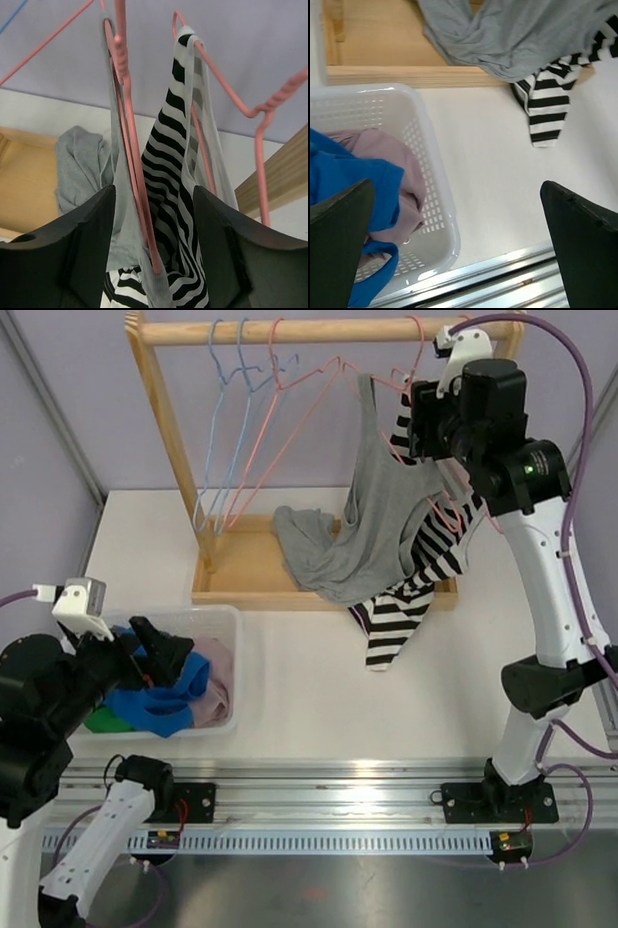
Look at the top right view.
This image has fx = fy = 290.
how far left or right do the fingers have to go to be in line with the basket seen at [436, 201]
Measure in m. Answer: left: 0.034 m
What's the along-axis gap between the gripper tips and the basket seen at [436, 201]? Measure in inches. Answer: about 4.3 in
